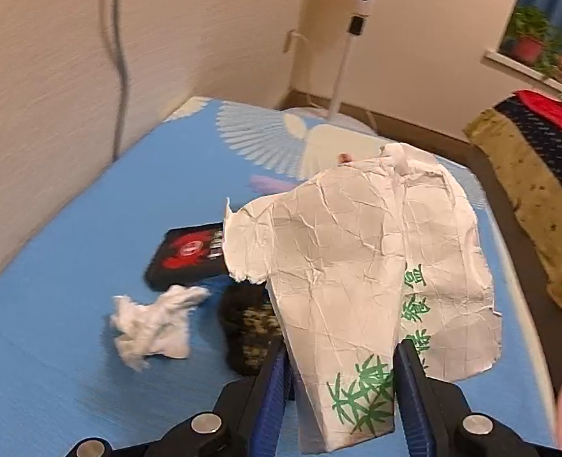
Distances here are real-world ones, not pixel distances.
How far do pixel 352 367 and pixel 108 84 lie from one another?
38.7 cm

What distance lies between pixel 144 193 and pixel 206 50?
1.116 feet

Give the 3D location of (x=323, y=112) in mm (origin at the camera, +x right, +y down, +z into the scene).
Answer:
(157, -452, 1481)

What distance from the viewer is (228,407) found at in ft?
0.28

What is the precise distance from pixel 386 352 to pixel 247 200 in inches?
12.81

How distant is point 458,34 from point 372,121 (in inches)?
20.65

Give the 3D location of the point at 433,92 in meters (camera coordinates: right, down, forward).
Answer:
(0.624, -0.584, 1.504)

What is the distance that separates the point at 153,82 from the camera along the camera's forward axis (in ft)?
1.53

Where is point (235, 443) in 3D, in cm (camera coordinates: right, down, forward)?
(-1.1, 4.5, 7.4)

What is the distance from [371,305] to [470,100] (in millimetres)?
1677

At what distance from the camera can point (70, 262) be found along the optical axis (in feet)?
0.97

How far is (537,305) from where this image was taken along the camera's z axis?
627mm

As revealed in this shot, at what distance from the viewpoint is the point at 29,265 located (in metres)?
0.28

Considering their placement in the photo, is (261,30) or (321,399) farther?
(261,30)

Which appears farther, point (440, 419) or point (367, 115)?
point (367, 115)

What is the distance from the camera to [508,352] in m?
0.28

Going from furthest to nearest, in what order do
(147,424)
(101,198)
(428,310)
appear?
(101,198) > (147,424) > (428,310)

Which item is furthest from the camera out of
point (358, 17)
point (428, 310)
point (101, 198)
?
point (358, 17)

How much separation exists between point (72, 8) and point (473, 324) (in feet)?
1.20

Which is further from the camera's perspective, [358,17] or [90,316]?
[358,17]

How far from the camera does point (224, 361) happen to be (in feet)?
0.84

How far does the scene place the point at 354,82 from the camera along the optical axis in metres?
1.54

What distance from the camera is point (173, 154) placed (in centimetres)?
45.8
